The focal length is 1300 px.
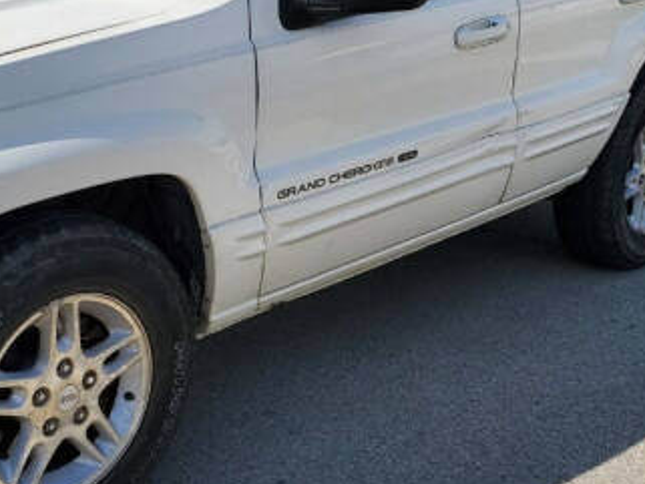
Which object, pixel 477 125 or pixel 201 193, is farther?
pixel 477 125

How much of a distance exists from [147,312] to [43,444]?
1.35 ft

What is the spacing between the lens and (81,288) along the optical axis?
3.15m

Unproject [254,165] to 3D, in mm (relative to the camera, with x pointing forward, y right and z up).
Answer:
(3529, -185, 208)

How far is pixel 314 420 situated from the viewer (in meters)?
4.07

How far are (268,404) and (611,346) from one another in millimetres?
1317

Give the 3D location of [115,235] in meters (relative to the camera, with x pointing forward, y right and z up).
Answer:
(3.21, -0.51, 0.02)

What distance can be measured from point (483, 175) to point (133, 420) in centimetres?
158

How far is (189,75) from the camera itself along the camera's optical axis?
130 inches

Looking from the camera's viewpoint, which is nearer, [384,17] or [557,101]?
[384,17]

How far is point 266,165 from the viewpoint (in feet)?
11.7

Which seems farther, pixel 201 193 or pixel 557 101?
pixel 557 101

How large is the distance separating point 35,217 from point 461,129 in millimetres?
1599

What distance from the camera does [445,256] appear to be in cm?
557

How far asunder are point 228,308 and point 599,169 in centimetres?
207

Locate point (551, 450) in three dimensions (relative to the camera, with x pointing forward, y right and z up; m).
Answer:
(3.91, 0.68, -0.62)

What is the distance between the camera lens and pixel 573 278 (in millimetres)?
5359

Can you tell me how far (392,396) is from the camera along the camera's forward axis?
13.9 feet

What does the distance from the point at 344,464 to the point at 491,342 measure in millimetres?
1078

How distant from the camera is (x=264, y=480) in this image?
3709mm

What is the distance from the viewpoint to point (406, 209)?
4.10 metres
